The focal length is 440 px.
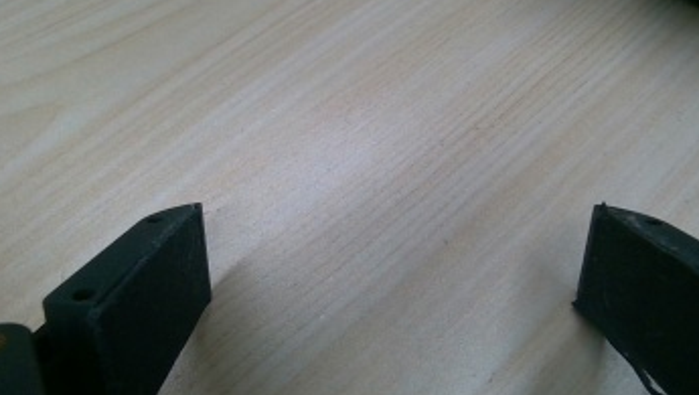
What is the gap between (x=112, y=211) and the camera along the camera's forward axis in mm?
114

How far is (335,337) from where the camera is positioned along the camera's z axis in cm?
9.8

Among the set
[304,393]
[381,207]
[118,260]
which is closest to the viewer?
[118,260]

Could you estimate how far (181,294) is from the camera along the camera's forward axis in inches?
3.15

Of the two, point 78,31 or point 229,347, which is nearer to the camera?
point 229,347

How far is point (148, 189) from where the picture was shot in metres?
0.117

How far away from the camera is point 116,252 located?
0.232ft

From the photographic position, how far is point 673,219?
0.110 m

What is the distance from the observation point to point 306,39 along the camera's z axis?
0.143 m

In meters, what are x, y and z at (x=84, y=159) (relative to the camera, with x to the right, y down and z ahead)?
(-0.074, -0.011, 0.122)

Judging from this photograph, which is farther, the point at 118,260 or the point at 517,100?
the point at 517,100

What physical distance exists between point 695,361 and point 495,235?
0.164 ft

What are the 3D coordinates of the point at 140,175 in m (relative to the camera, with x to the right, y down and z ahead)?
(-0.056, -0.006, 0.119)

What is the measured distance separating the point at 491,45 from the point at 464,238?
0.068 metres

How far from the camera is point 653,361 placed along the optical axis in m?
0.072

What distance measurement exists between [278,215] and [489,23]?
0.310ft

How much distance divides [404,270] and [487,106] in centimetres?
5.7

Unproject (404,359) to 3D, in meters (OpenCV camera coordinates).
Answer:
(0.012, 0.036, 0.096)

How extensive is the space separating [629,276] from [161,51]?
14.1cm

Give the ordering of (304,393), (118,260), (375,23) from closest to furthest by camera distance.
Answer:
(118,260) → (304,393) → (375,23)

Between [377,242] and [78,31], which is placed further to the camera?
[78,31]

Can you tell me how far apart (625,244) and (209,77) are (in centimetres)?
11.8

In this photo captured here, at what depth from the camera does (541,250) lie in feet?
0.351
